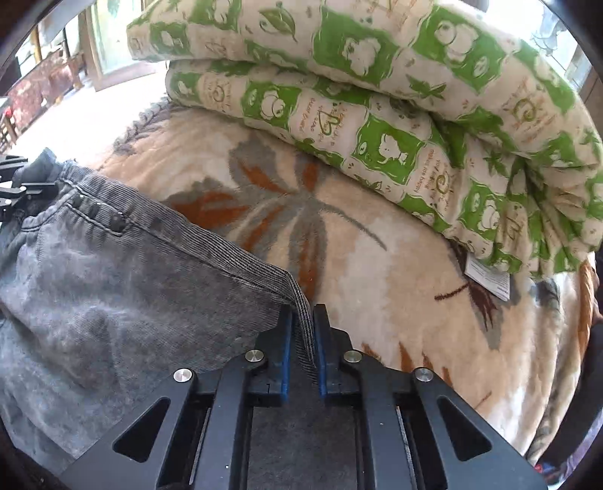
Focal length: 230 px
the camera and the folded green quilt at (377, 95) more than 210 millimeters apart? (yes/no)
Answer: no
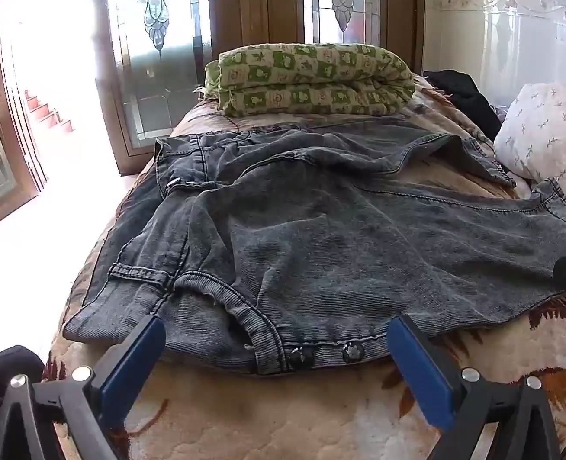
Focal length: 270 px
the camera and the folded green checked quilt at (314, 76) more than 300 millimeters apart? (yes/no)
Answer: yes
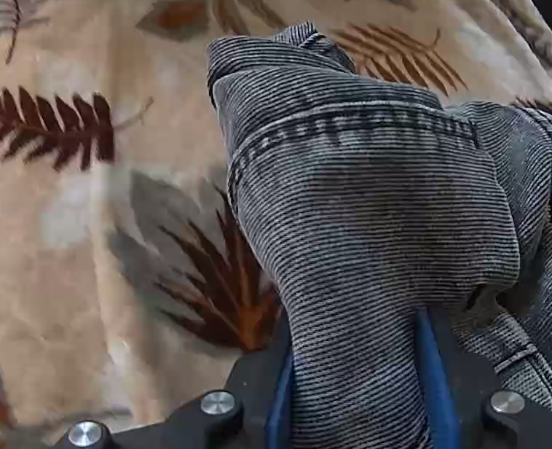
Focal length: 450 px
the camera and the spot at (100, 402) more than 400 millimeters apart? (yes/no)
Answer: no
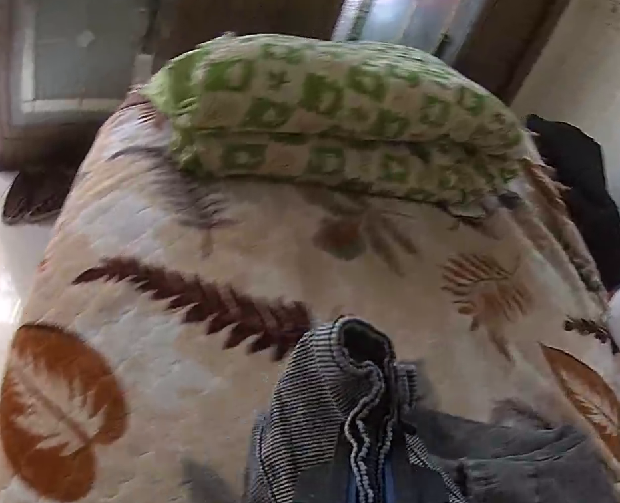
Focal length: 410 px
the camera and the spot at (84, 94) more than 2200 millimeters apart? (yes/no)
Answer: no
